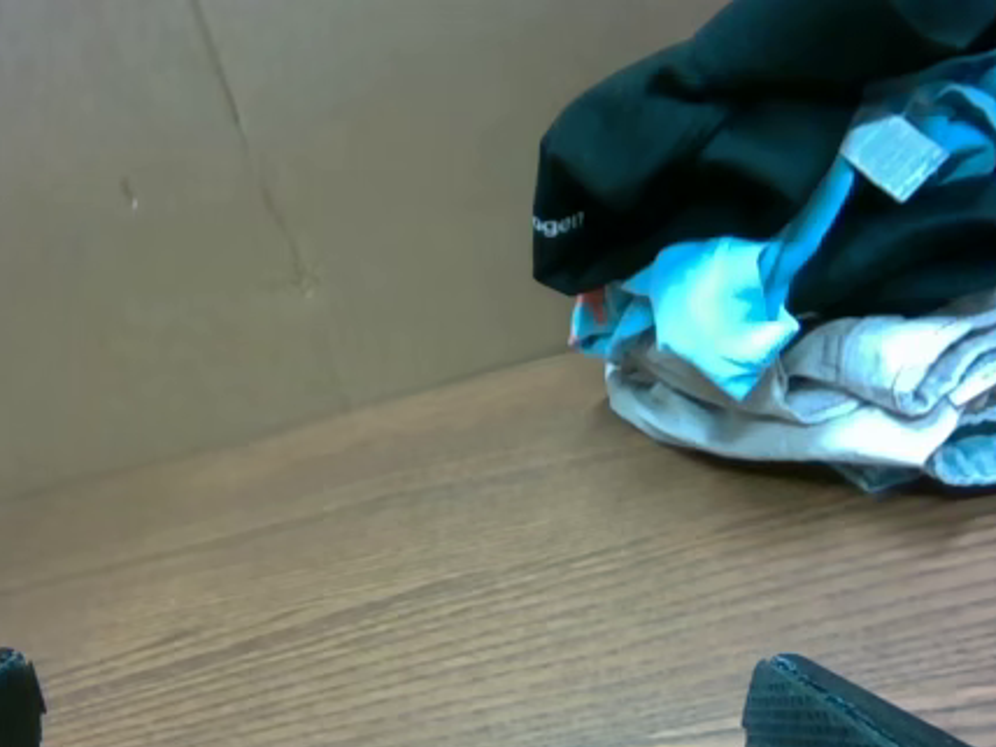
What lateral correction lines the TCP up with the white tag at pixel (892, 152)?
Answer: Approximately 23.1 cm right.
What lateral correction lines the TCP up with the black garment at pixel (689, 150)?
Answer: Approximately 13.8 cm right.
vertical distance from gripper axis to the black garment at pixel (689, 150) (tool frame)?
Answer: Looks like 3.8 cm up.
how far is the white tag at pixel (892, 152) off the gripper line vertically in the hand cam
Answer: 3.8 cm up relative to the gripper axis.
